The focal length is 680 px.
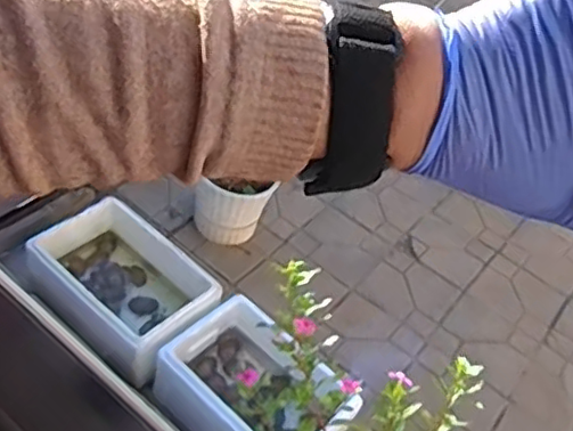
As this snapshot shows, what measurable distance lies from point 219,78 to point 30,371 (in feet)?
3.33

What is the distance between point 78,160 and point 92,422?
91.3 centimetres

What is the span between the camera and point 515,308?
1.95 m

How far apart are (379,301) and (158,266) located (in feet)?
2.01

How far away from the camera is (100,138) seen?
0.24 metres

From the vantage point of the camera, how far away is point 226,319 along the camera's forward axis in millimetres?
1590

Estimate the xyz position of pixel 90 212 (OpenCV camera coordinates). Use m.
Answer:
(-0.490, -0.007, 1.682)

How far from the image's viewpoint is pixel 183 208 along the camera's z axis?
1.97 meters

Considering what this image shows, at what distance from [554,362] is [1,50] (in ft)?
6.10

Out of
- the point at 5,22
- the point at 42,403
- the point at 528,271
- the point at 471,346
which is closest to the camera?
the point at 5,22

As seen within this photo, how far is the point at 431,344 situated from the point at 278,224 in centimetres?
53.6

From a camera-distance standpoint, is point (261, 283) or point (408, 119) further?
point (261, 283)

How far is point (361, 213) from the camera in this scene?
80.95 inches

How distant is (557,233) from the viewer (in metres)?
2.13

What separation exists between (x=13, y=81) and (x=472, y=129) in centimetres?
16.5

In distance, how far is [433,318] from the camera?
1.87m

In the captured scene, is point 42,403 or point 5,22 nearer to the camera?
point 5,22

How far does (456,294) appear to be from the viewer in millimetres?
1934

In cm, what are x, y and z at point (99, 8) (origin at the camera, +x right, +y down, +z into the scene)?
(-6.3, -7.0, 22.5)

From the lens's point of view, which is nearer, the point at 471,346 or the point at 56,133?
the point at 56,133

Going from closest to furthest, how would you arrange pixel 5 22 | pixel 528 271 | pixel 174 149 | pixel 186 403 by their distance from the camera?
pixel 5 22, pixel 174 149, pixel 186 403, pixel 528 271

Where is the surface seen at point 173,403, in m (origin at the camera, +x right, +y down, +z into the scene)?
(-0.250, 0.413, 1.518)

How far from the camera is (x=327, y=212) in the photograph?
2.04 metres
